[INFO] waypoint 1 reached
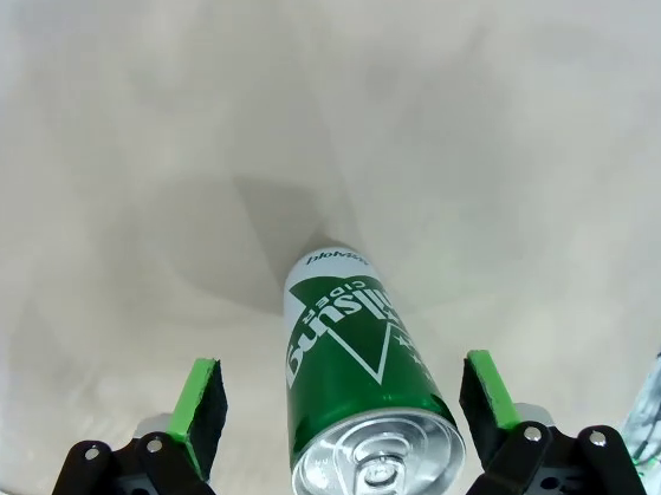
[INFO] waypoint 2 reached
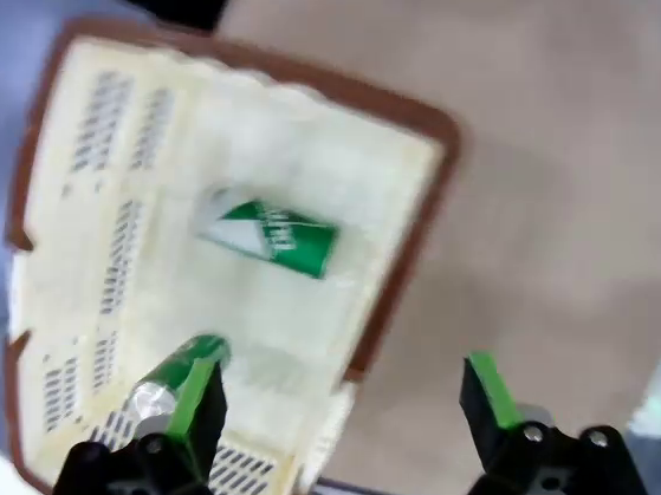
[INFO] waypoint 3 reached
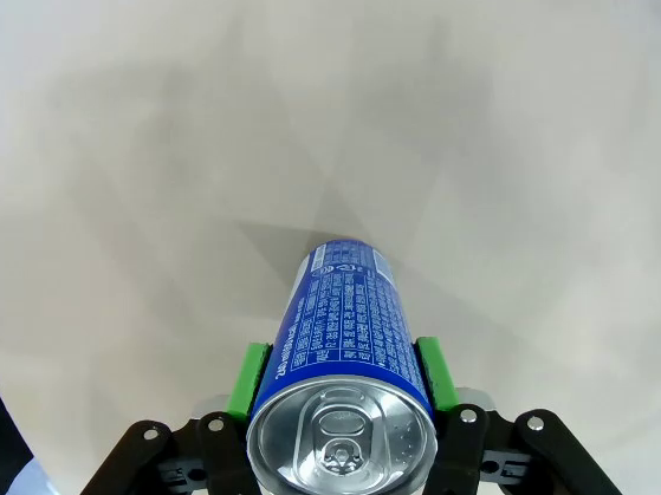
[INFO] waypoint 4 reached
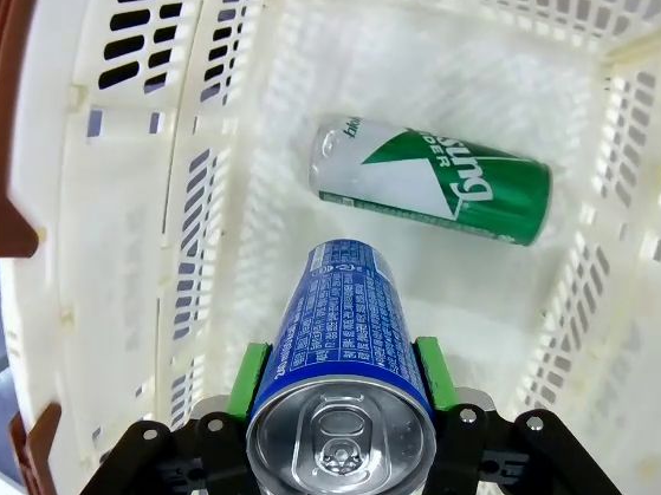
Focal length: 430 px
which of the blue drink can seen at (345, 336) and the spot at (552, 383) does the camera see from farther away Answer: spot at (552, 383)
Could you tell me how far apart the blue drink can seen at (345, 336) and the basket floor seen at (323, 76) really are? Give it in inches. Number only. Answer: 7.8
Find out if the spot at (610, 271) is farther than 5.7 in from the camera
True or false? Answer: true
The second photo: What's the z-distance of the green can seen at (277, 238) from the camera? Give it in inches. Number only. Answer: 14.4
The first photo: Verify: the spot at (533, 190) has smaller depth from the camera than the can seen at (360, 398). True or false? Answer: false
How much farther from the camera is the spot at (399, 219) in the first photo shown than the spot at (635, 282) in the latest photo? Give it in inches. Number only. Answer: 2.2
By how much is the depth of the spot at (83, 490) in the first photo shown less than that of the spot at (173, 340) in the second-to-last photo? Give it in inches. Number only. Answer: 6.6
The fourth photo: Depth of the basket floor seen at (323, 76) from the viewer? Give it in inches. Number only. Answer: 10.5
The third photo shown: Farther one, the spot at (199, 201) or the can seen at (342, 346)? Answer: spot at (199, 201)
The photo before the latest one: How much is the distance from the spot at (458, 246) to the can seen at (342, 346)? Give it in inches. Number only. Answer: 5.1
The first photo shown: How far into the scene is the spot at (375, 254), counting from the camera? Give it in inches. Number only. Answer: 9.0
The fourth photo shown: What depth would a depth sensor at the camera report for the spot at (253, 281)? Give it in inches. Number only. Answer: 12.2
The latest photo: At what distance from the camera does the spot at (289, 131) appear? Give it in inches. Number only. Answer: 11.0
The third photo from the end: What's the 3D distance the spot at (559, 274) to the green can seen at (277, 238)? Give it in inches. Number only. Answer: 11.0
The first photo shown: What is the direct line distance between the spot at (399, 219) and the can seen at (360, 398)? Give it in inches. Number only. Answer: 5.1
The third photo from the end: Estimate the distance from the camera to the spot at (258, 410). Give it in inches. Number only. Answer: 18.0
